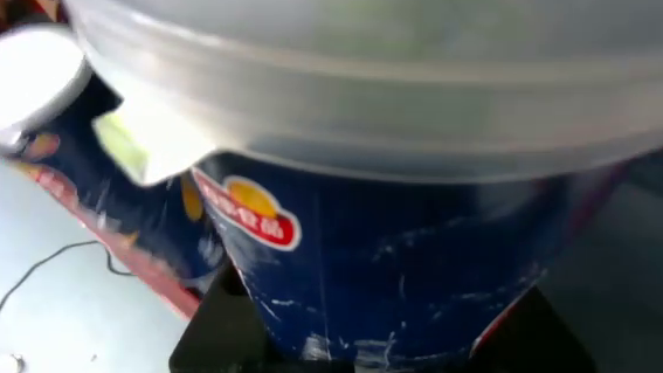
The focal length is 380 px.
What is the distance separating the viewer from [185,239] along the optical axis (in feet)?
0.895

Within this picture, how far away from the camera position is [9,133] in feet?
0.530

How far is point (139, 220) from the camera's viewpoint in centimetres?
23.4

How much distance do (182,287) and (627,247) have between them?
36.2 cm

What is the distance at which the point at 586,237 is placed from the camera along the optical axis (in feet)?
1.012

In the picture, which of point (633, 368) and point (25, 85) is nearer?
point (25, 85)

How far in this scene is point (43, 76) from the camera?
17.3 centimetres

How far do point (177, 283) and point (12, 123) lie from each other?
18.0 cm

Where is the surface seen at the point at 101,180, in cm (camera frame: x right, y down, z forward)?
(-12.2, -0.3, 19.9)

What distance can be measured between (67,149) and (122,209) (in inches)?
2.13

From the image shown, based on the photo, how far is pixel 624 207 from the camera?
0.318 meters

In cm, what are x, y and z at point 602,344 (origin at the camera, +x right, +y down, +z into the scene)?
(19.4, 11.3, 26.8)

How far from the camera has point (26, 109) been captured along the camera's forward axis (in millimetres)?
165

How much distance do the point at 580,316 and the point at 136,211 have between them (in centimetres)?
32.0

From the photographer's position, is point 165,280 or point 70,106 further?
point 165,280

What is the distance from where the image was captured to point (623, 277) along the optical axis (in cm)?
29.0

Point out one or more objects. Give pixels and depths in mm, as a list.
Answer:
- standing can (26,90): 171 mm
